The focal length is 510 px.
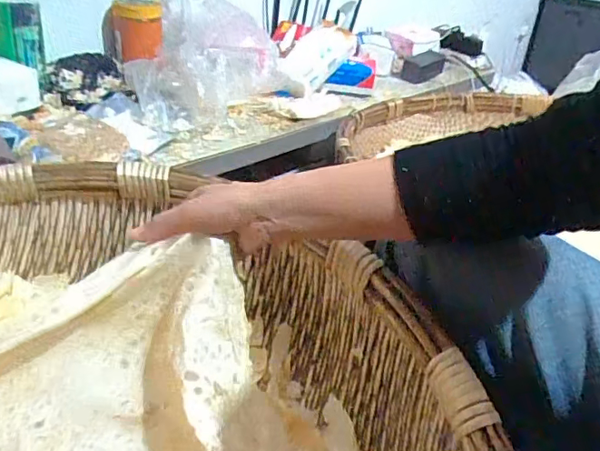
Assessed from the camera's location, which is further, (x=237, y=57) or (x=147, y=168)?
(x=237, y=57)

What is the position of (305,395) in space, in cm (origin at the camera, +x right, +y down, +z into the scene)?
(0.6, 17.9, 54.0)

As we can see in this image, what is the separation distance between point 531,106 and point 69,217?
1.051m

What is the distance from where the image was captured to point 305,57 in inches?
38.28

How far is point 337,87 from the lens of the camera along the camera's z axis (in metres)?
1.059

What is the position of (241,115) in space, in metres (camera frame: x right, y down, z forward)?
(-0.107, -0.203, 0.929)

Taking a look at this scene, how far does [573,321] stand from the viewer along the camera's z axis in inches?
16.63

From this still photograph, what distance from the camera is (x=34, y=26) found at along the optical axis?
74.9 centimetres

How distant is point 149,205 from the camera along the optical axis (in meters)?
0.595

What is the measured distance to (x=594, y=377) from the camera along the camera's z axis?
0.418 meters

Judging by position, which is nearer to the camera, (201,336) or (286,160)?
(201,336)

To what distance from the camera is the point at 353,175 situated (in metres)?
0.431

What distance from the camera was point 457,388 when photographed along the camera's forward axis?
392 mm

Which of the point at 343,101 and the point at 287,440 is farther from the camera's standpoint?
the point at 343,101

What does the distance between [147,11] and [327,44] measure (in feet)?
1.114

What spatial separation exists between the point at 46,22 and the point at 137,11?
0.201 metres

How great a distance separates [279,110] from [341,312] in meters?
0.513

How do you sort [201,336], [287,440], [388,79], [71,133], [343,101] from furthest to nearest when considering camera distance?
[388,79] → [343,101] → [71,133] → [287,440] → [201,336]

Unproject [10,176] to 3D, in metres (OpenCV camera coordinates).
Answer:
(-0.320, -0.054, 0.552)

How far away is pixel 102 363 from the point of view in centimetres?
45.0

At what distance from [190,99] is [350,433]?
59.8 cm

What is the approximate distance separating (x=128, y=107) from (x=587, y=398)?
72.3cm

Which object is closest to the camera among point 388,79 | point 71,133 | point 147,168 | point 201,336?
point 201,336
